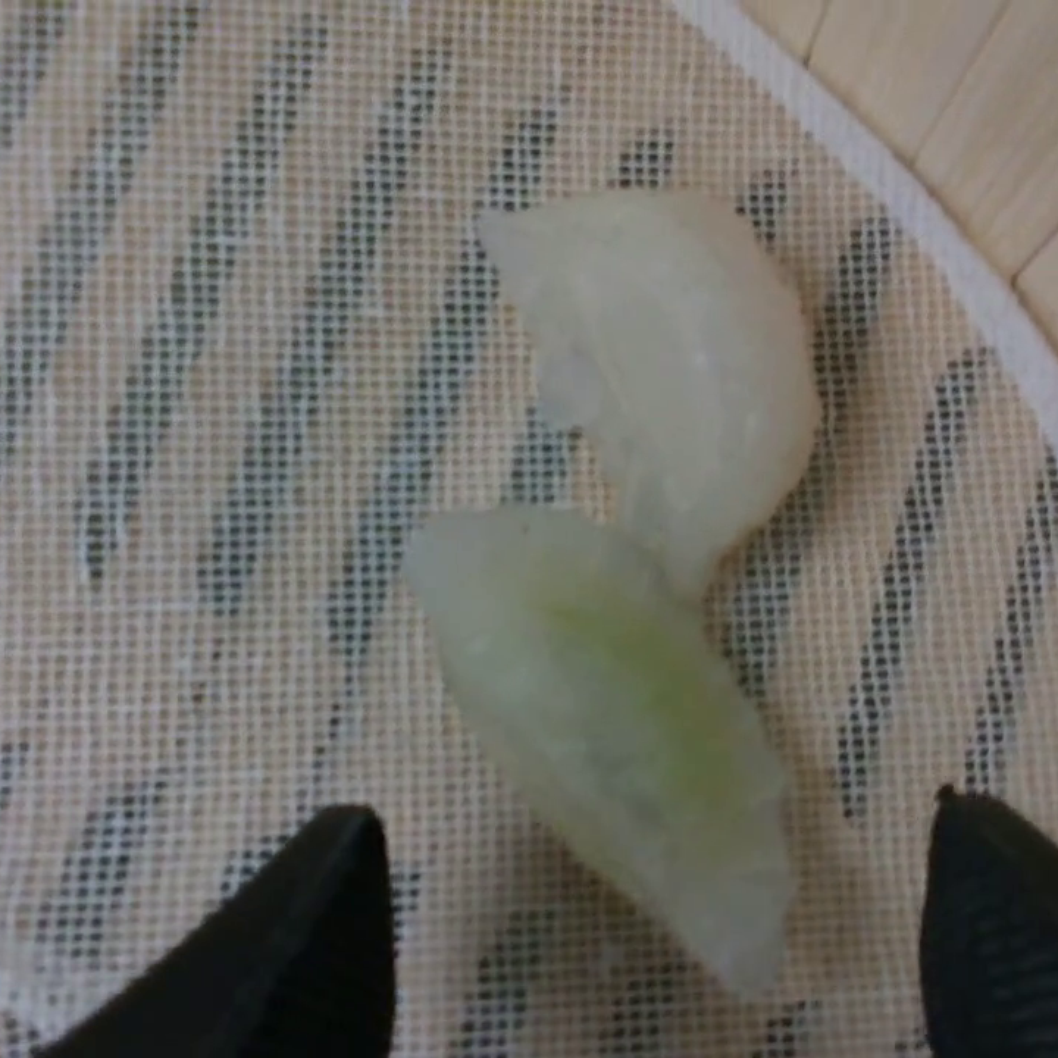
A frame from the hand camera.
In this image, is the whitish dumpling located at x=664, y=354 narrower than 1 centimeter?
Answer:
No.
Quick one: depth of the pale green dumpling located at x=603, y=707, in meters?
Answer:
0.135
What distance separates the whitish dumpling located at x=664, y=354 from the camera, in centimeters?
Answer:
14.2
